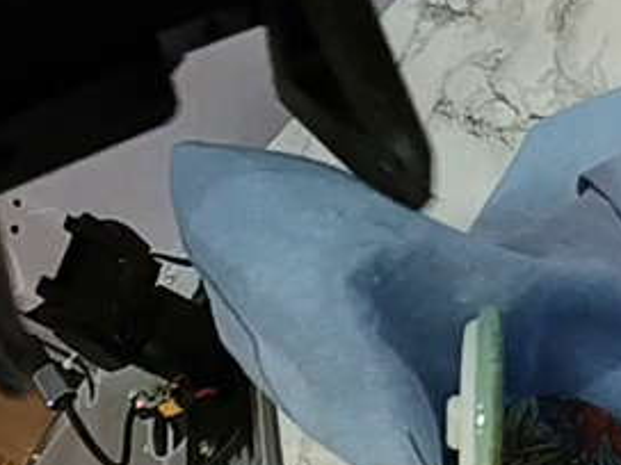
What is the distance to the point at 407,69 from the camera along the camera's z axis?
0.52 metres

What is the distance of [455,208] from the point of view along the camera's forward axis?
0.40m

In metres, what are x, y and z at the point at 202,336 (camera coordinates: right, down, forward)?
(-0.078, 0.074, 0.551)

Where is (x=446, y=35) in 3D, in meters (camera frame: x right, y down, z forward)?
(0.089, -0.131, 0.501)

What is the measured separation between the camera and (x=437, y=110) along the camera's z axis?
460 mm

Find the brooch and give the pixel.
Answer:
(480, 420)

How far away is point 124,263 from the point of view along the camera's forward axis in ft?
1.69

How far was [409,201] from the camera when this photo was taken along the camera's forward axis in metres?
0.13

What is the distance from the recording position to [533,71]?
393 millimetres

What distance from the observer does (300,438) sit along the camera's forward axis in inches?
16.21

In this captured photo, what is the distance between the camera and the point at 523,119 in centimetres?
37.9
